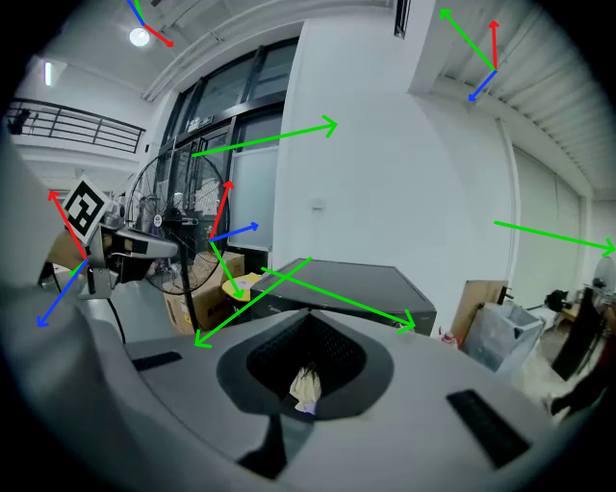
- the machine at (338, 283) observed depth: 544 millimetres
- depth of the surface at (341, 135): 1048 millimetres
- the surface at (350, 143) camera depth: 1039 millimetres
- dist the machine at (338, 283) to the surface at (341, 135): 1167 millimetres
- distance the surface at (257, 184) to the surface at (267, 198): 232 millimetres
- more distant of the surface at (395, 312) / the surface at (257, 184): the surface at (257, 184)
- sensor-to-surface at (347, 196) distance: 1088 millimetres
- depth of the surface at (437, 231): 942 millimetres
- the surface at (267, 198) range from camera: 1653 millimetres
